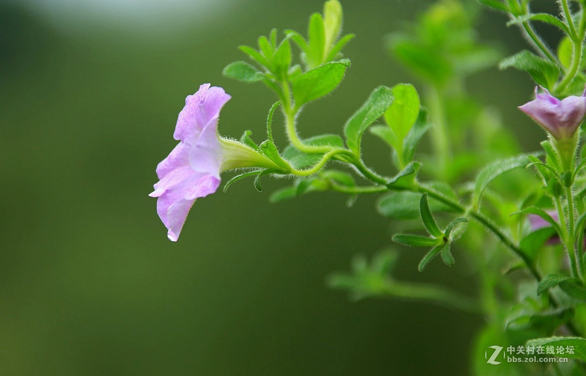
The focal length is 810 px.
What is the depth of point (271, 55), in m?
0.280
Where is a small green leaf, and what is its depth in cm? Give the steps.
Location: (366, 116)
Edges: (347, 144), (387, 87)
Span in the image = √((387 - 347)² + (144 - 87)²) = 70 px
Physical span ≈ 2.4 cm
Depth = focal length · physical span / span in the image = 810 · 2.4 / 70 = 27.8 cm
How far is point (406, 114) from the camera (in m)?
0.285
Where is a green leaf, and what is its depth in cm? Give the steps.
Location: (405, 205)
Edges: (376, 205), (452, 209)
Span in the image = √((452 - 376)² + (209 - 205)²) = 76 px
Physical span ≈ 2.8 cm
Depth = focal length · physical span / span in the image = 810 · 2.8 / 76 = 29.8 cm
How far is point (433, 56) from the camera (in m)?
0.443
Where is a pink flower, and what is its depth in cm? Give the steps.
Location: (198, 158)
Edges: (167, 236), (225, 92)
Span in the image = √((225 - 167)² + (236 - 92)²) = 155 px
Physical span ≈ 4.8 cm
Depth = focal length · physical span / span in the image = 810 · 4.8 / 155 = 25.1 cm
